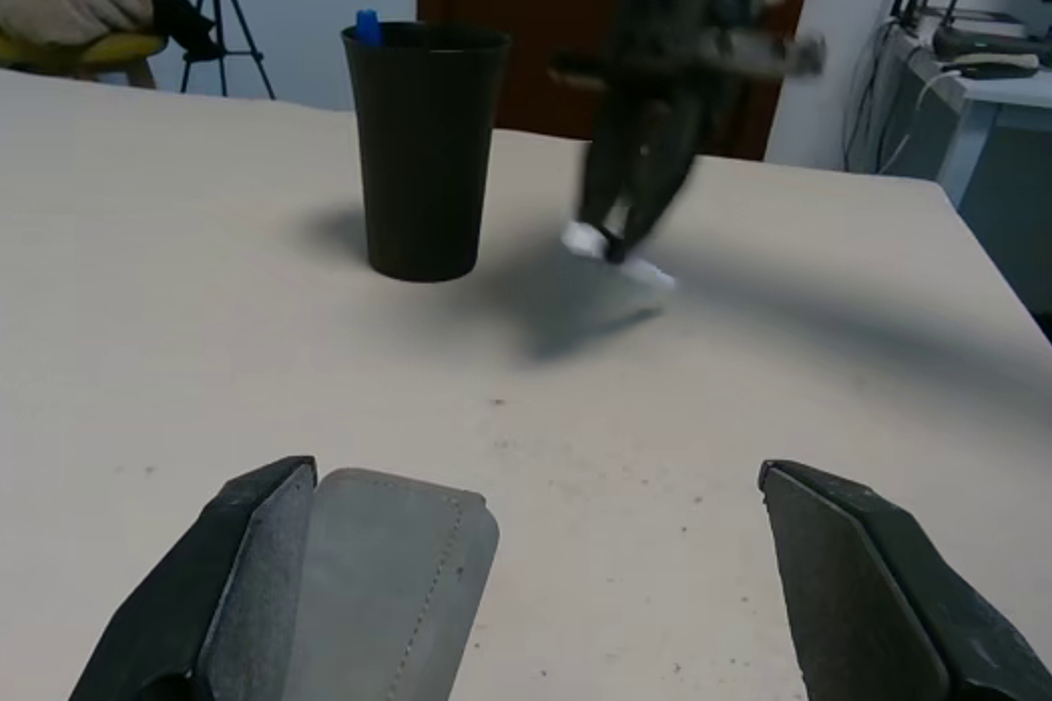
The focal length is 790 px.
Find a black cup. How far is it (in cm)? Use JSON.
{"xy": [426, 87], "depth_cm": 34.6}
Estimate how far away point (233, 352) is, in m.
0.343
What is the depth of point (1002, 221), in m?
1.743
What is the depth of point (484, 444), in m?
0.294
